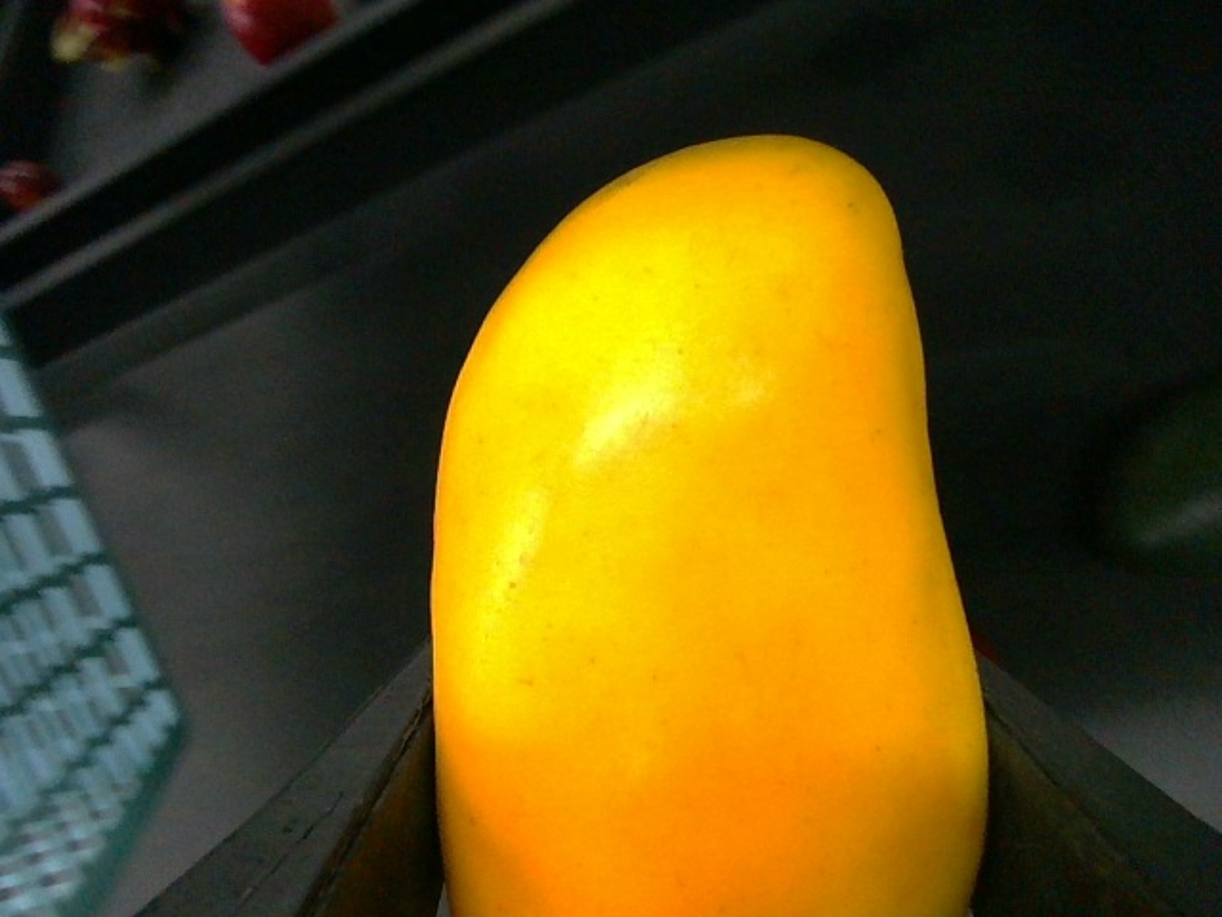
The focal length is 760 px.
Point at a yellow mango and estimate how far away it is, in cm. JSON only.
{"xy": [707, 702], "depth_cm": 6.8}
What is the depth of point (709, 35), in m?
0.53
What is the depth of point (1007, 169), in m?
0.41
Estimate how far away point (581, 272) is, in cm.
7.5
